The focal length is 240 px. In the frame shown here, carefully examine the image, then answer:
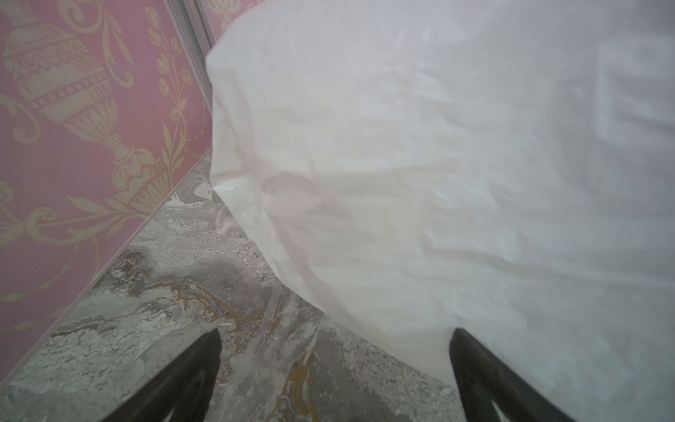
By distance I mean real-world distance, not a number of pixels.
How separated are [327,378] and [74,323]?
195mm

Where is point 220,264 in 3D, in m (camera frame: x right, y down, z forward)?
(-0.099, 0.046, 0.204)

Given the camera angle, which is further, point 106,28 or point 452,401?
point 106,28

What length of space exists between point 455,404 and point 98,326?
0.245 meters

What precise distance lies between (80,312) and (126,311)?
38 millimetres

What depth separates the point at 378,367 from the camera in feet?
0.474

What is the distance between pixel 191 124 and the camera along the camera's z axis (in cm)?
39.4

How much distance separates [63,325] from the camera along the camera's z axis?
0.582 ft

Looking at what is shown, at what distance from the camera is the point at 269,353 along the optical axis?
0.506ft

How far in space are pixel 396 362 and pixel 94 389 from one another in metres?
0.188

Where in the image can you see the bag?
(438, 164)

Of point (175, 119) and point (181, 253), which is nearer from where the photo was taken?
point (181, 253)

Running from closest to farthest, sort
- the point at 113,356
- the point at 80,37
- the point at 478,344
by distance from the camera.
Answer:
1. the point at 478,344
2. the point at 113,356
3. the point at 80,37

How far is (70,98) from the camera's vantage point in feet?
0.775

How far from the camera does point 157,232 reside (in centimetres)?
23.5

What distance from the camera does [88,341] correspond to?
0.168 m

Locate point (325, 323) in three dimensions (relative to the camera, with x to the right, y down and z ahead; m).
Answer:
(-0.006, 0.075, 0.164)

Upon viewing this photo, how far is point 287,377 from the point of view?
14.4 centimetres
